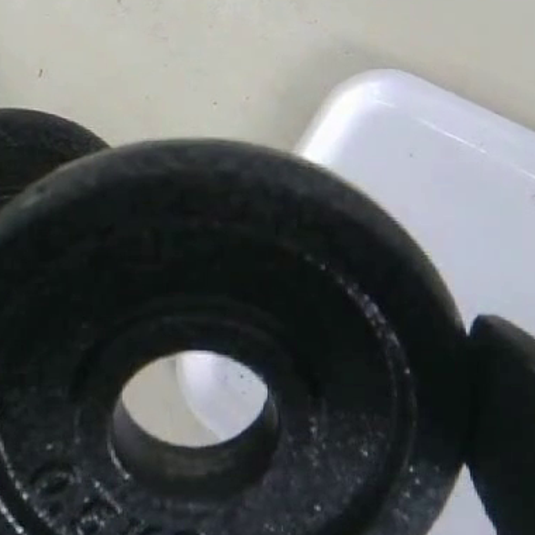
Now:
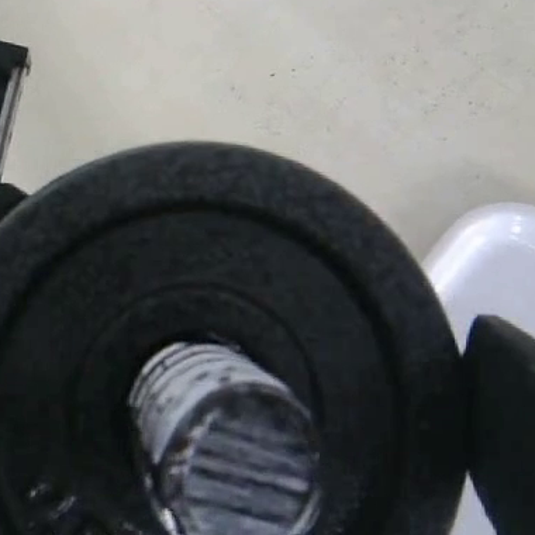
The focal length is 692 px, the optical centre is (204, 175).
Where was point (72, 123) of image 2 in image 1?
out of view
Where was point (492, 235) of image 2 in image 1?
[362, 104]
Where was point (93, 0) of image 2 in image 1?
out of view
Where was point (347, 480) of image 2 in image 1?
moved
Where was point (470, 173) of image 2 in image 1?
[341, 49]
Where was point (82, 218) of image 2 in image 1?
moved
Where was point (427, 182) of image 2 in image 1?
[303, 64]
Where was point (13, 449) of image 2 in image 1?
moved
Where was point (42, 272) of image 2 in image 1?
moved
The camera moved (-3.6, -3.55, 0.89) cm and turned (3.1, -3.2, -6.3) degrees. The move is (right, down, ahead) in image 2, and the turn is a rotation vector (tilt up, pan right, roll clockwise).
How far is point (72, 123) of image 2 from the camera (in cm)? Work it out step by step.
In image 1: out of view, so can't triangulate
Depth by eye ≈ 50.1 cm
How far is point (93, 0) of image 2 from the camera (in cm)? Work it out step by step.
In image 1: out of view, so can't triangulate
Depth by eye ≈ 52.8 cm
